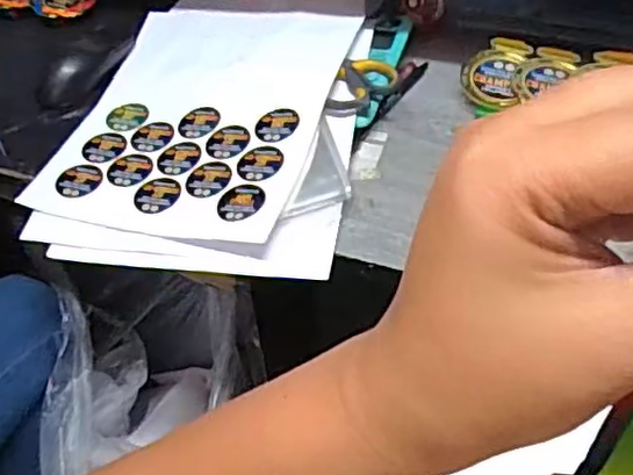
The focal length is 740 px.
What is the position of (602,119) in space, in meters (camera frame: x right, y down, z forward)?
(0.062, -0.026, 0.158)

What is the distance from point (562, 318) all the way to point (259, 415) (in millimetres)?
106

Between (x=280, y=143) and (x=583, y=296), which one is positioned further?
(x=280, y=143)

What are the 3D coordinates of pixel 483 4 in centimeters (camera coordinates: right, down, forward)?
(15.5, -21.7, 67.3)

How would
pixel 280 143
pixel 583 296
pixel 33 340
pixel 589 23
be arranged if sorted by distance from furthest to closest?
pixel 33 340 → pixel 589 23 → pixel 280 143 → pixel 583 296

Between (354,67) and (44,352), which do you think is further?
(44,352)

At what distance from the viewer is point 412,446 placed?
0.638 feet

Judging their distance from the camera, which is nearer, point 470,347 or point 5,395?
point 470,347

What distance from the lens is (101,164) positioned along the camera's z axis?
59.3cm

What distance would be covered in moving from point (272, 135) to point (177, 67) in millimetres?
145

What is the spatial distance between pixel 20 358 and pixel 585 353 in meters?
0.660

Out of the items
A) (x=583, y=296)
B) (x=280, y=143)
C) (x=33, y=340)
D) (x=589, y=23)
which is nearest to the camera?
(x=583, y=296)

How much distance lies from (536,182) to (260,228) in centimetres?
37.2

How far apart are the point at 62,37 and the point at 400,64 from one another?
338mm

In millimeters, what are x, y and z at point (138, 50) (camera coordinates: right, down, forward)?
(-169, -178, 691)

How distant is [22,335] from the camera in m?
0.726

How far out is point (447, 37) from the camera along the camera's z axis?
66.9 centimetres

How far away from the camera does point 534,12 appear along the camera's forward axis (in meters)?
0.671

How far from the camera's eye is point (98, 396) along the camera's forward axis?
30.34 inches

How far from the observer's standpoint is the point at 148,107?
63.6cm

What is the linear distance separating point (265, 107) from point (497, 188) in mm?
456

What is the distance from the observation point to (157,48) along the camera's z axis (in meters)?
0.688

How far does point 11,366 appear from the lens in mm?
714
